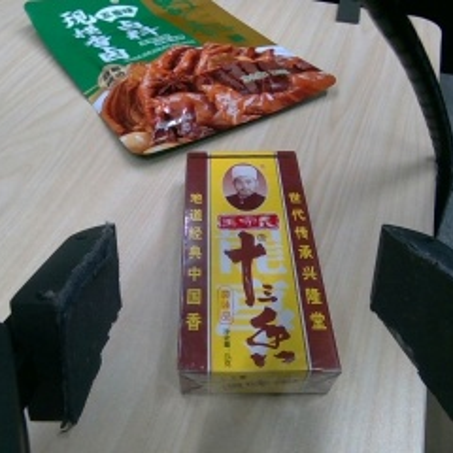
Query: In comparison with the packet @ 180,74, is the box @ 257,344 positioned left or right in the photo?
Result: right
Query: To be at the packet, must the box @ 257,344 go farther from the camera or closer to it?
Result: farther
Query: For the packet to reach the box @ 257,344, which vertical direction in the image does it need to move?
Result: down
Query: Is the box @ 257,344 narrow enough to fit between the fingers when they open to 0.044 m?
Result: No
